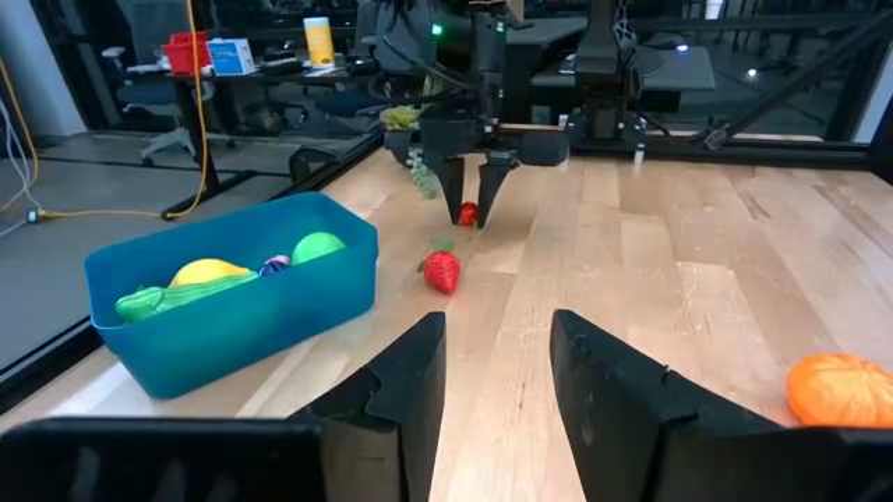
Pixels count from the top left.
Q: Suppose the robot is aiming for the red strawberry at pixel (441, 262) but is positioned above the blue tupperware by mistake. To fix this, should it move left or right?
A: right
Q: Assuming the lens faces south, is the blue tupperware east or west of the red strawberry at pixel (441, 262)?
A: east
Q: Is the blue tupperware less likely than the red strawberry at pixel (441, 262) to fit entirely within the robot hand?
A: yes
